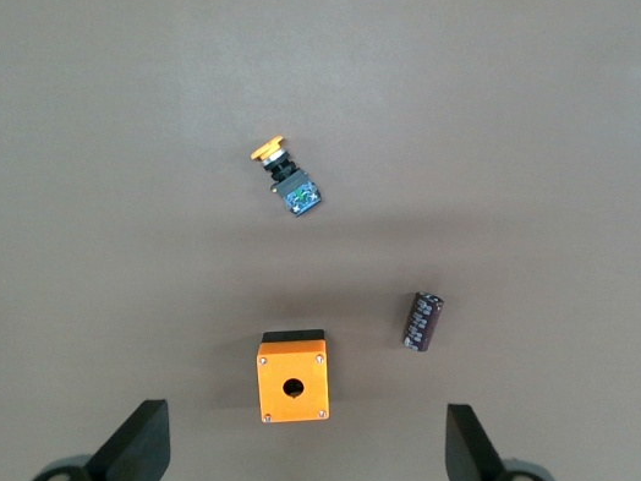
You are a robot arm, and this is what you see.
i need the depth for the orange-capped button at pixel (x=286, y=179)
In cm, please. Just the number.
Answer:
48.8
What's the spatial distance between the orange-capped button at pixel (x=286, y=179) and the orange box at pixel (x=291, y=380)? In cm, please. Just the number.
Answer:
21.6
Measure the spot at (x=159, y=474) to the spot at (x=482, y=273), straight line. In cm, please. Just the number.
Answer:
46.0
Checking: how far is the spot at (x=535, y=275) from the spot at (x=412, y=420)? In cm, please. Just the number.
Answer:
22.9
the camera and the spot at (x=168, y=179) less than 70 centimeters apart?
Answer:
Yes
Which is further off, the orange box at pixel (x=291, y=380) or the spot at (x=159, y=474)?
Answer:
orange box at pixel (x=291, y=380)
